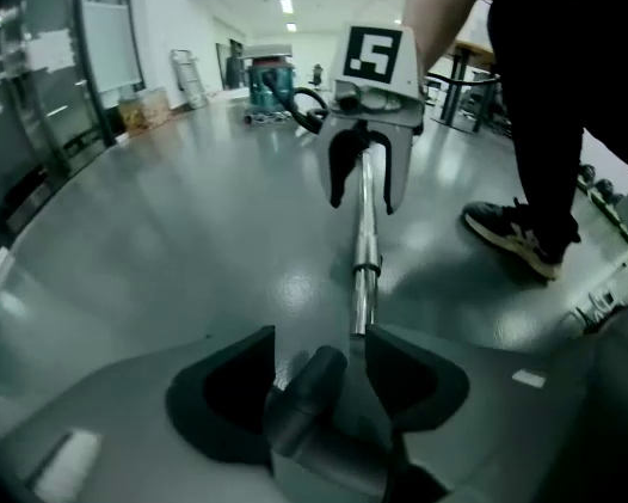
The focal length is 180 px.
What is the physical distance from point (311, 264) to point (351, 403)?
19.9cm

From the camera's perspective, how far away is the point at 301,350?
0.208 m

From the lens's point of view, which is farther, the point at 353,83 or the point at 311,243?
the point at 311,243

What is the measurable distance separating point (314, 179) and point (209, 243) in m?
0.308

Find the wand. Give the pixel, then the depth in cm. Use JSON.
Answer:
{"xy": [361, 274], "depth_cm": 26.2}

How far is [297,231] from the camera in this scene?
34.1 centimetres

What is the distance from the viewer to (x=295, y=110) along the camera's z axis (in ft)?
2.272

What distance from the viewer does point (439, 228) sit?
0.347 metres

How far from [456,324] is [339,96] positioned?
337 mm

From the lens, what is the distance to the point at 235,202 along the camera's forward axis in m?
0.403

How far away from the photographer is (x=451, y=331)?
21.1 centimetres

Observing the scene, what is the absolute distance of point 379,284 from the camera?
0.874 feet

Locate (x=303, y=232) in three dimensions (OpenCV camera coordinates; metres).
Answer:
(-0.019, -0.036, 0.338)

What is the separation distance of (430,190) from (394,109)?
0.399m

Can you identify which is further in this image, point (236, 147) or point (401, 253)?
point (236, 147)

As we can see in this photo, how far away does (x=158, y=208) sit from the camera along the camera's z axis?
0.401 metres

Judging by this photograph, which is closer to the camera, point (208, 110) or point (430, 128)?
point (430, 128)

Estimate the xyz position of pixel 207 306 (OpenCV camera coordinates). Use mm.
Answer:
(-157, 82, 240)
